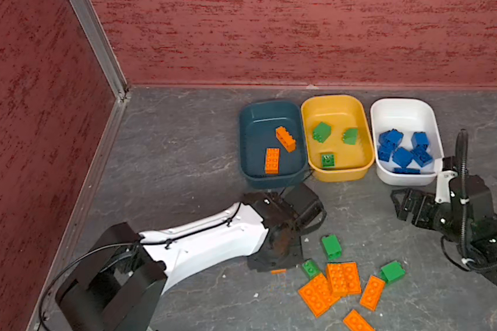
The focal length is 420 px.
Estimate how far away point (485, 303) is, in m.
0.853
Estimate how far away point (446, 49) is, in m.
1.162
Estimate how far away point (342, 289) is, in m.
0.846
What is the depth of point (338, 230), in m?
0.963
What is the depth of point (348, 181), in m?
1.039
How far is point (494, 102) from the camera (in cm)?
121.1
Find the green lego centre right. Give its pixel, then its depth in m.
(332, 247), 0.905 m
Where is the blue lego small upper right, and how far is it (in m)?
(420, 140), 1.089 m
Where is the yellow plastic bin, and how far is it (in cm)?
(340, 147), 111.0 cm
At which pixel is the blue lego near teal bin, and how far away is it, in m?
(402, 157), 1.070 m
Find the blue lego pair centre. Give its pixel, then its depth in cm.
(388, 141), 104.9 cm
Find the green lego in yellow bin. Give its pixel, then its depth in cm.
(322, 131), 111.7 cm
